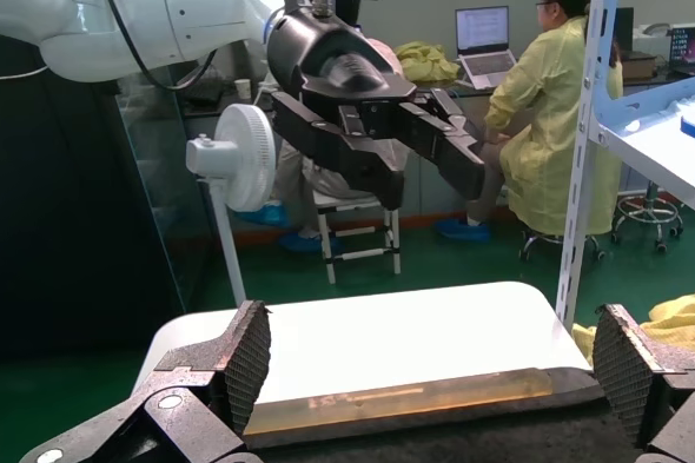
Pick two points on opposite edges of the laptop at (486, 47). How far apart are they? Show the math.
Real size ≈ 25.0 cm
Endpoints: (459, 51), (508, 44)
Size in pixels = sqrt((508 - 459)^2 + (51 - 44)^2) = 49 px
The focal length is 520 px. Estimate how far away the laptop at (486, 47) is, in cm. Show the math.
Distance = focal length * real size / size in pixels = 520 * 25.0 / 49 = 265.3 cm
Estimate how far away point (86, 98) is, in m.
1.454
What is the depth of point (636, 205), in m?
2.791
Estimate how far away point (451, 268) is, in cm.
249.5
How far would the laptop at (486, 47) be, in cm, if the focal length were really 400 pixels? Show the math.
Distance = focal length * real size / size in pixels = 400 * 25.0 / 49 = 204.1 cm
